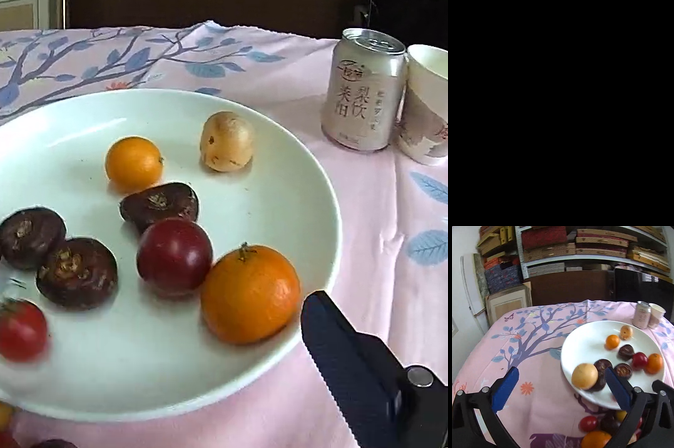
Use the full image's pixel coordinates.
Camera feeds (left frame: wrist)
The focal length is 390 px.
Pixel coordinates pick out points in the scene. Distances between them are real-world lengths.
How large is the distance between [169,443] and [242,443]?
3.3cm

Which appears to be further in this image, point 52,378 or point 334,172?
point 334,172

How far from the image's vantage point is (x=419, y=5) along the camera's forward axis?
77.7 cm

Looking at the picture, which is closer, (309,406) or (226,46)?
(309,406)

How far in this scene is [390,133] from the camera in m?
0.302

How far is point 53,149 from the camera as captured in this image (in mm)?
274

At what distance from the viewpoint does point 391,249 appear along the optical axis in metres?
0.237

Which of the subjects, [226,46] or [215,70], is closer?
[215,70]

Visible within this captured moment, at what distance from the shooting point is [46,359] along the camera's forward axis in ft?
0.549

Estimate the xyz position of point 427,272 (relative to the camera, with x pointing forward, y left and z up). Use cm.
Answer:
(22.1, -13.2, -3.3)

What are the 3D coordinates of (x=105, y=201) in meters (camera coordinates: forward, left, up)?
(0.250, 0.079, 0.015)

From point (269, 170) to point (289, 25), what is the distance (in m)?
0.870

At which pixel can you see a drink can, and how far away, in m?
[365, 99], 0.277 m

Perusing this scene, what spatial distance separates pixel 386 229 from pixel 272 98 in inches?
7.10

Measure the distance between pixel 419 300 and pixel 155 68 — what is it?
1.101 feet

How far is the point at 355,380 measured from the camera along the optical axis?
8.5cm

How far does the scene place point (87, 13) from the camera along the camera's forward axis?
0.984 metres

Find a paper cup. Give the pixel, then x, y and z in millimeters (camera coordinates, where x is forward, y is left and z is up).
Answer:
(439,105), at (257, -172, 85)

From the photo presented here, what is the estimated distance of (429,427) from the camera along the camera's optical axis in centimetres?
6.1
